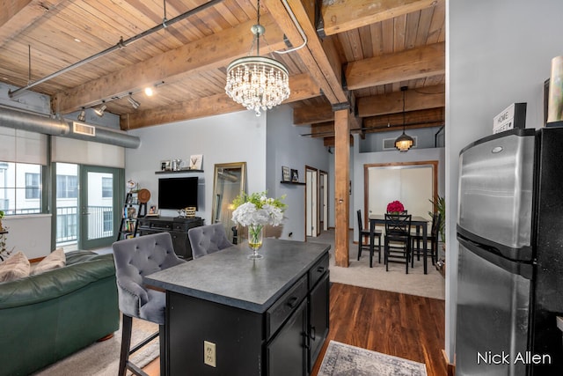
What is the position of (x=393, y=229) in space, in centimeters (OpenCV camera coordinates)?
(205, 76, 436)

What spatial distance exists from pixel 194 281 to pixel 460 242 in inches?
60.2

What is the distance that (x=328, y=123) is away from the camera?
20.9 ft

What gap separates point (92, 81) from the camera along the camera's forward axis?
13.0 feet

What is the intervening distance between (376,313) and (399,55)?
3.29 meters

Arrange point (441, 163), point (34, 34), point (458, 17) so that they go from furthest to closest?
point (441, 163)
point (34, 34)
point (458, 17)

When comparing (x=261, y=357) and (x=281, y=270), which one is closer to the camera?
(x=261, y=357)

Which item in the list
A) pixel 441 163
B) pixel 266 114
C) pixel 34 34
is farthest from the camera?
pixel 441 163

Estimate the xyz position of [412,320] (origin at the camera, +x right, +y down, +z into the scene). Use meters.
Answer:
(1.41, 1.43, 2.57)

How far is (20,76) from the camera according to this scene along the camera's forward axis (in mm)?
3850

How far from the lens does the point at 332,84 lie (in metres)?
3.29

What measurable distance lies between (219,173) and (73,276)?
3.22 m

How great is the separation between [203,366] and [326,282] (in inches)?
45.7

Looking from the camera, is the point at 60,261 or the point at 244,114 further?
the point at 244,114

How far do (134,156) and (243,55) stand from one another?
4716 mm

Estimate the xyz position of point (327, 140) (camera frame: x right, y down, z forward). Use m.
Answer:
(1.52, -1.57, 7.86)

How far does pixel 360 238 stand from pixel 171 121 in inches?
188

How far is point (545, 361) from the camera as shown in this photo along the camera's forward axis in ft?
2.68

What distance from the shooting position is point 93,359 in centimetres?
193

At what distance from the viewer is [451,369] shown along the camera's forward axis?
1.74 meters

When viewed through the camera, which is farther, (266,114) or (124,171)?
(124,171)

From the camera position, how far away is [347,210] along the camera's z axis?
4199 mm

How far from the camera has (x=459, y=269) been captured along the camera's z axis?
139cm
